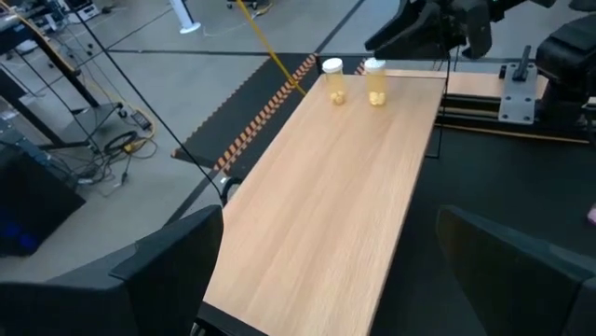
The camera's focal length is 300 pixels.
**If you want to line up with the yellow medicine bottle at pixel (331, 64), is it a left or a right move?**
right

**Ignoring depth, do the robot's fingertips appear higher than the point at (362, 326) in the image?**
yes

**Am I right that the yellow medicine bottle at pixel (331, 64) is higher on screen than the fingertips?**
yes

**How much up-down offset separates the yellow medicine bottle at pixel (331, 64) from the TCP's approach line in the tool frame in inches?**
2.0 up

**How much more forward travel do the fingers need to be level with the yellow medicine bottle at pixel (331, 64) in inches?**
13.0

